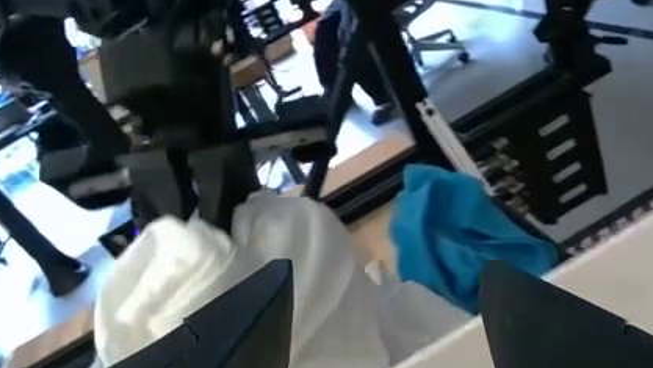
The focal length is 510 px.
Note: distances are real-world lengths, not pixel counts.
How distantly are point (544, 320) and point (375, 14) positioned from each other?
1.845ft

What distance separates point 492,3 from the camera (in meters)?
3.483

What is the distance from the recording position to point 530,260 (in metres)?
0.455

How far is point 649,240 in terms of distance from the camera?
19.4cm

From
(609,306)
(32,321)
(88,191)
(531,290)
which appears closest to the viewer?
(531,290)

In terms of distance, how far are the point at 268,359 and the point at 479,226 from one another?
0.445m

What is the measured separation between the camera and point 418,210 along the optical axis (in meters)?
0.500

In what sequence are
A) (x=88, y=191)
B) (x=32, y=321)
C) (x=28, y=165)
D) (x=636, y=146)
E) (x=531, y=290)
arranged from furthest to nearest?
(x=28, y=165) → (x=32, y=321) → (x=636, y=146) → (x=88, y=191) → (x=531, y=290)

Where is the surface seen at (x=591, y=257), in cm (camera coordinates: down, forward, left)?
(2.9, 19.2, -10.3)

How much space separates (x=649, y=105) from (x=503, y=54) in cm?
105.9

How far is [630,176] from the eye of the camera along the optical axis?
5.465ft

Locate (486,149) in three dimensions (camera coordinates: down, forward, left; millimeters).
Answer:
(-49, 718, -229)

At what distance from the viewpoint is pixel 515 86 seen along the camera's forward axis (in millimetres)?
753

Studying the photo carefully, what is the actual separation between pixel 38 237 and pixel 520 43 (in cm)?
288.3

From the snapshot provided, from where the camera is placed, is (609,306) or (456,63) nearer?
(609,306)

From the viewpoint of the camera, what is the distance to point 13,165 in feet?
12.056

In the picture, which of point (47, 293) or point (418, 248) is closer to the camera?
point (418, 248)

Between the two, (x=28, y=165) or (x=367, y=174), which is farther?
(x=28, y=165)

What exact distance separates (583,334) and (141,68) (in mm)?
274

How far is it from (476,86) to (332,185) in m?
2.127

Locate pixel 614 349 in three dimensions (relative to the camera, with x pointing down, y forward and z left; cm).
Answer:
(2.2, 6.5, -3.8)

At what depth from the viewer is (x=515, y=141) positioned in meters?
0.715

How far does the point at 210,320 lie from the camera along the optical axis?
0.246ft
